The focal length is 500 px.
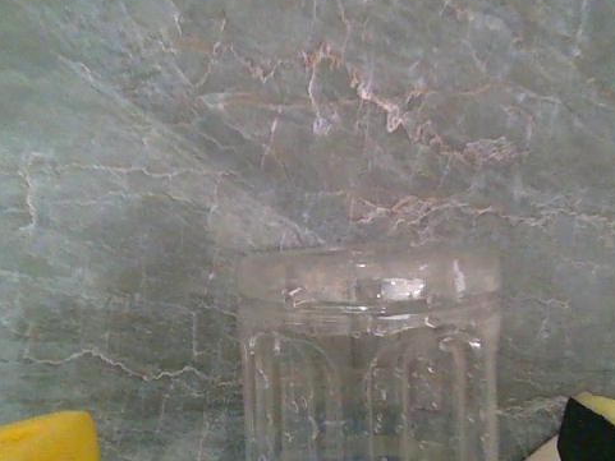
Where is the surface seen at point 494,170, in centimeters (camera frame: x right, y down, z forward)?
(6.6, -2.1, 17.7)

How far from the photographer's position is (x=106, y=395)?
0.140 meters

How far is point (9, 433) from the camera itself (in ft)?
0.270

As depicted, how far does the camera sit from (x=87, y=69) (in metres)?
0.140

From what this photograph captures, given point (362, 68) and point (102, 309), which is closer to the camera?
point (102, 309)

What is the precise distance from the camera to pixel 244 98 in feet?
0.498

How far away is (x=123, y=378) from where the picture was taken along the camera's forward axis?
0.141m

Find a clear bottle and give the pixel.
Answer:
[371,377]

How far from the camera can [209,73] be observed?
149 millimetres

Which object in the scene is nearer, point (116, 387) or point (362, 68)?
point (116, 387)

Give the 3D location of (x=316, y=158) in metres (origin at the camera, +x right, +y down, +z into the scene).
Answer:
(0.003, -0.022, 0.158)

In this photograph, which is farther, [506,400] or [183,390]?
[506,400]

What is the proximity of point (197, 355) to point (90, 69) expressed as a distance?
0.282ft

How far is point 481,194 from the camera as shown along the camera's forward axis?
0.175 m

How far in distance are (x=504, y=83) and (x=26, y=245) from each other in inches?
6.38

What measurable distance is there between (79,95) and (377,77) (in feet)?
0.295

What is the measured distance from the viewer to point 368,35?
0.537 ft

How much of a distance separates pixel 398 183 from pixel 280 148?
0.134 feet
